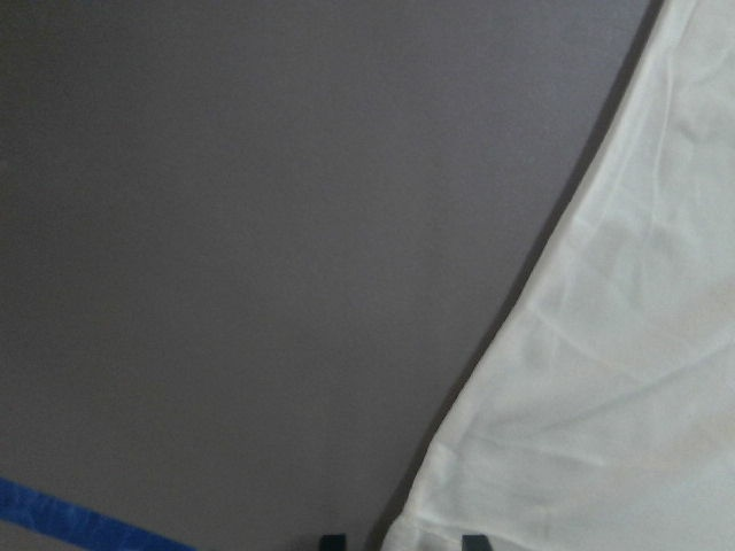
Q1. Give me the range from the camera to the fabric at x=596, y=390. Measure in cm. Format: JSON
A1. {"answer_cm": 17.2}

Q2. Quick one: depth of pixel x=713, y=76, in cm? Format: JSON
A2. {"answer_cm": 17.8}

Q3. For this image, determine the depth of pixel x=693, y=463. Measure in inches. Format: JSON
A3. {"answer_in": 7.1}

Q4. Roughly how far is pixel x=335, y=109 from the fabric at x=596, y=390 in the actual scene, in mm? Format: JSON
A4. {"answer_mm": 120}

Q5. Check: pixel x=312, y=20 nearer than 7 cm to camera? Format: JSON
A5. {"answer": false}

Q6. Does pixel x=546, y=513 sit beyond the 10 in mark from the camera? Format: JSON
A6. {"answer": false}

